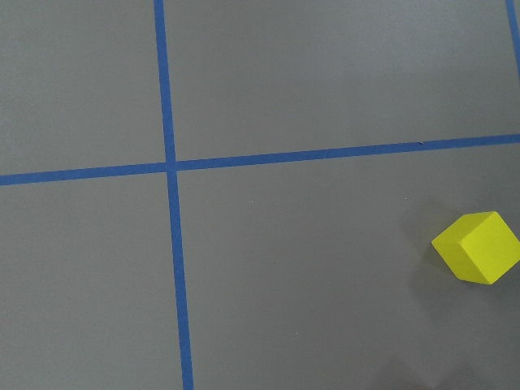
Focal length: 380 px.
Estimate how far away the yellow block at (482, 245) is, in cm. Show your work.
Real size ≈ 6.9 cm
Endpoints: (451, 269), (508, 226)
Apparent size = √((508 − 451)² + (269 − 226)²) = 71 px
Distance from the camera = focal length × real size / apparent size = 380 × 6.9 / 71 = 36.9 cm
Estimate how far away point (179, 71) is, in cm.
39.4
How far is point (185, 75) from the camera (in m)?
0.394
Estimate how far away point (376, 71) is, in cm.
41.2
